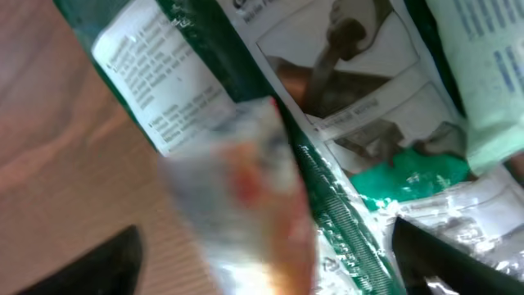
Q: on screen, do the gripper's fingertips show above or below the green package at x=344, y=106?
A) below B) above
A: A
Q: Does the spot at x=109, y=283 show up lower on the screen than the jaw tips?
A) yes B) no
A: A
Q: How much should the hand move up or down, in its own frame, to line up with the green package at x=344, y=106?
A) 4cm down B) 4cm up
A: B
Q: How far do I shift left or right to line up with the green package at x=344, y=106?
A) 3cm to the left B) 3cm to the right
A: B
